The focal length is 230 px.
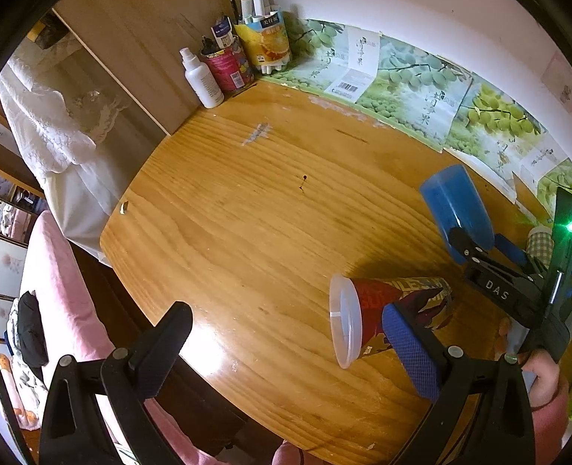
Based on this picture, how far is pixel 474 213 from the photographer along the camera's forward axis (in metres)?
0.187

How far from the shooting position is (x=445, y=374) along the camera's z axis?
2.14 inches

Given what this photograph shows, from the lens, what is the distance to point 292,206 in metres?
0.282

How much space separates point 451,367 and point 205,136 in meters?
0.412

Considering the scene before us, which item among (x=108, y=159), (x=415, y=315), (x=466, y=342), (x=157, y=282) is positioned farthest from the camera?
(x=108, y=159)

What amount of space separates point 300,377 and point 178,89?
1.571 ft

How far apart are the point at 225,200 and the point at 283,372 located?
0.231 metres

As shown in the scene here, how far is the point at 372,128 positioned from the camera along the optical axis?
0.294 metres

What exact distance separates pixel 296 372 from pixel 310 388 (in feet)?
0.086

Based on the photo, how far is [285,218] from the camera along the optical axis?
0.916ft

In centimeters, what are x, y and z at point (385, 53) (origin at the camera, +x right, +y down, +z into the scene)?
(16.3, -29.6, 26.5)

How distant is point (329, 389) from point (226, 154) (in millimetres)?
346

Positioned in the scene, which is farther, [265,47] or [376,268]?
[265,47]

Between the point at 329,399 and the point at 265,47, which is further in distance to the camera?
the point at 265,47

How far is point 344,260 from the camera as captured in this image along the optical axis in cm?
25.2

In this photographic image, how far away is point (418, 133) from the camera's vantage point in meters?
0.278

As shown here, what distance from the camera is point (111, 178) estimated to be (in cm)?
38.3

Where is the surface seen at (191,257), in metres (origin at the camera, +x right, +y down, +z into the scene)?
(-0.127, 0.033, 0.289)

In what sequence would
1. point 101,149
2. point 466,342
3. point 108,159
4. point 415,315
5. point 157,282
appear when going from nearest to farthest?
1. point 415,315
2. point 466,342
3. point 157,282
4. point 101,149
5. point 108,159

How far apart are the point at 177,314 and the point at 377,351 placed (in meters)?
0.162

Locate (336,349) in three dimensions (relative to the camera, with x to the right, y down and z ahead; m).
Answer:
(0.052, 0.119, 0.208)

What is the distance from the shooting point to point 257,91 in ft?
1.183
